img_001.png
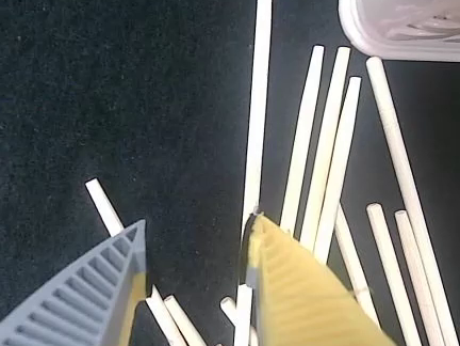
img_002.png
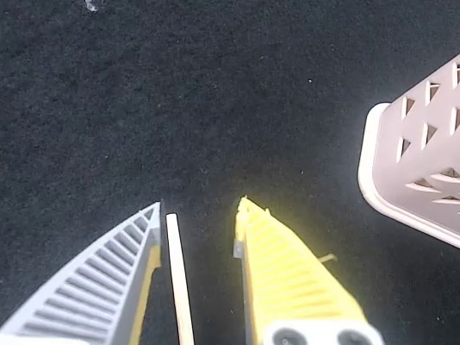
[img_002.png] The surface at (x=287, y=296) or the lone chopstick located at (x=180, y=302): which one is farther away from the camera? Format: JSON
{"answer": "lone chopstick located at (x=180, y=302)"}

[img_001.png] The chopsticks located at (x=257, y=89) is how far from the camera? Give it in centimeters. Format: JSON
{"answer_cm": 18.5}

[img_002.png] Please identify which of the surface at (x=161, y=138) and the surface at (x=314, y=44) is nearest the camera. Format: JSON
{"answer": "surface at (x=161, y=138)"}

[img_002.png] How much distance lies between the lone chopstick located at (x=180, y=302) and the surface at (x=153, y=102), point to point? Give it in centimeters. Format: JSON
{"answer_cm": 9.9}

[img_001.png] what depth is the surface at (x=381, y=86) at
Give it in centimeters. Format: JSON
{"answer_cm": 18.7}

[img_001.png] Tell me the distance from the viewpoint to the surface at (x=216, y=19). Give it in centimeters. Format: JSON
{"answer_cm": 18.1}

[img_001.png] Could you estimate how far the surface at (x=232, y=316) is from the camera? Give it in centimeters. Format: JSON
{"answer_cm": 19.1}

